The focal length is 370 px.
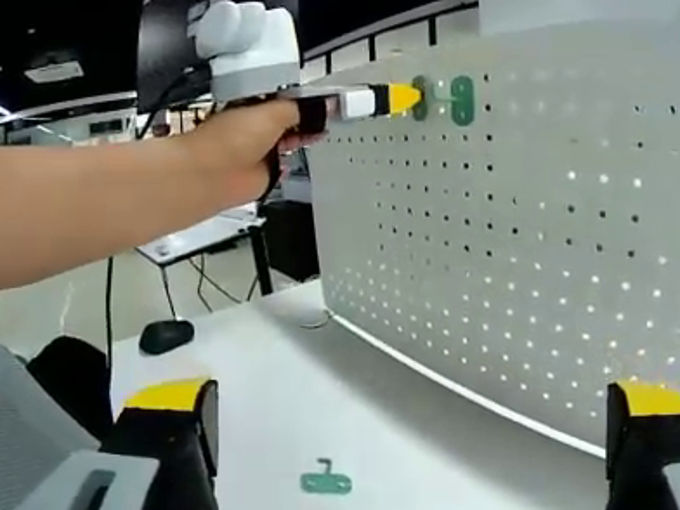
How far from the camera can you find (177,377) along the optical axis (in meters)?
0.464

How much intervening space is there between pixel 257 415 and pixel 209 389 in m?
0.326

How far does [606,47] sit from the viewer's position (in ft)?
0.553

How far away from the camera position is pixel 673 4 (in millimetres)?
1201

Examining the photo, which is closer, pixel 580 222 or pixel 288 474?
pixel 580 222

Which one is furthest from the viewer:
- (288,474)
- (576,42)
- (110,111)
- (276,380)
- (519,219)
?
(110,111)

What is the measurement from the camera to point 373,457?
320 millimetres

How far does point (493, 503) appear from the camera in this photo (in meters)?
0.239

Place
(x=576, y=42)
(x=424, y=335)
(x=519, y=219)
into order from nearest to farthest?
(x=576, y=42) < (x=519, y=219) < (x=424, y=335)

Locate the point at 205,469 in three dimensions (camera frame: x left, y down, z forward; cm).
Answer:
(3.7, 5.6, 8.0)

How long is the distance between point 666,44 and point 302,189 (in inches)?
115.04

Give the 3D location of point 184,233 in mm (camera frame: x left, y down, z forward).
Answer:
(365, -42, 804)

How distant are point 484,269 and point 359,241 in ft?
0.642

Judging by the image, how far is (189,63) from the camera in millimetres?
727

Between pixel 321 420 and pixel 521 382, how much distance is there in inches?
8.43

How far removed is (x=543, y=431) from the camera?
0.972 feet

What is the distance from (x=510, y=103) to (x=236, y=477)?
0.418 metres

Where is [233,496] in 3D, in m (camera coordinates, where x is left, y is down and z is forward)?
(0.109, 0.225, 0.278)

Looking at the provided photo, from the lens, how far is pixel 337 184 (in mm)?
493

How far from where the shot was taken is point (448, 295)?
0.368 m

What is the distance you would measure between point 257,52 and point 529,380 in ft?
1.191

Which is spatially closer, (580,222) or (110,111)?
(580,222)

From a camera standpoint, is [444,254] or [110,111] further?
[110,111]
